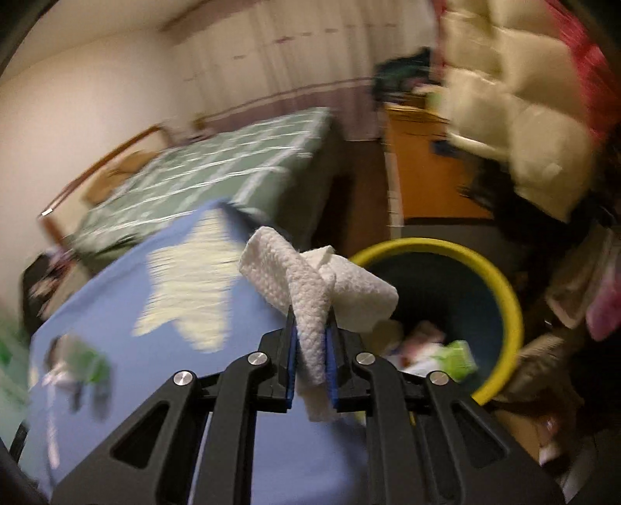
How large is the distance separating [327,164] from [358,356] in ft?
5.09

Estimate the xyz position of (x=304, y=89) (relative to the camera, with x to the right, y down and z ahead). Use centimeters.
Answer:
(-5.0, -191.2, 229.6)

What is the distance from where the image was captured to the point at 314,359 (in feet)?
0.29

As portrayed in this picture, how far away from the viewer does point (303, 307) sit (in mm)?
105

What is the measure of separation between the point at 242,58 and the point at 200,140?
4.097 ft

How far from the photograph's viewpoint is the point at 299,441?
0.426 feet

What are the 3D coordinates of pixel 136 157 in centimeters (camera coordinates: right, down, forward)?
(-182.7, -103.4, 188.4)

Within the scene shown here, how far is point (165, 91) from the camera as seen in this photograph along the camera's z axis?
219.4 cm

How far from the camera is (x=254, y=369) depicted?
6.9 cm

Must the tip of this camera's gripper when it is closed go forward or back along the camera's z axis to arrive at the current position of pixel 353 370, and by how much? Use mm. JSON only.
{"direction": "back", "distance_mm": 56}

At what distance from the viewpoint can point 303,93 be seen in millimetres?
2329

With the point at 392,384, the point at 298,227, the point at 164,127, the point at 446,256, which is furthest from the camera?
the point at 164,127

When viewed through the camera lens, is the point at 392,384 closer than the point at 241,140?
Yes

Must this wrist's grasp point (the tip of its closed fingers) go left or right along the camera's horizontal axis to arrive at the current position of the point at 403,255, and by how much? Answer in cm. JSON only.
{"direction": "right", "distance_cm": 13.2}

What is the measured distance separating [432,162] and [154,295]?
0.87 metres

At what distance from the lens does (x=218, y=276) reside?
274 millimetres

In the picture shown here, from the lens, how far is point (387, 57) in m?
1.86

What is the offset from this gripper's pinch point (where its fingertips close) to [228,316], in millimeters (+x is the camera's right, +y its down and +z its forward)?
(-84, 26, 99)

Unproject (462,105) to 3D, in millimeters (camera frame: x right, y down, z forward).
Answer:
(220, -213, 237)

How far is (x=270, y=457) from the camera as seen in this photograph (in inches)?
4.83

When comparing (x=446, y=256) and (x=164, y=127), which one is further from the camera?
(x=164, y=127)

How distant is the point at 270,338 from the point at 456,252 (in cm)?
28.7

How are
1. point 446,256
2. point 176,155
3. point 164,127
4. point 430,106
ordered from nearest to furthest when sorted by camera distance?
point 446,256 < point 430,106 < point 176,155 < point 164,127

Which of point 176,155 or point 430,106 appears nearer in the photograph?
point 430,106

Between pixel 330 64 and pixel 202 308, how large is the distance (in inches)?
111.06

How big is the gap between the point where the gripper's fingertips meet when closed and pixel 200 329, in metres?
0.15

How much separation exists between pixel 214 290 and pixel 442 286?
316 mm
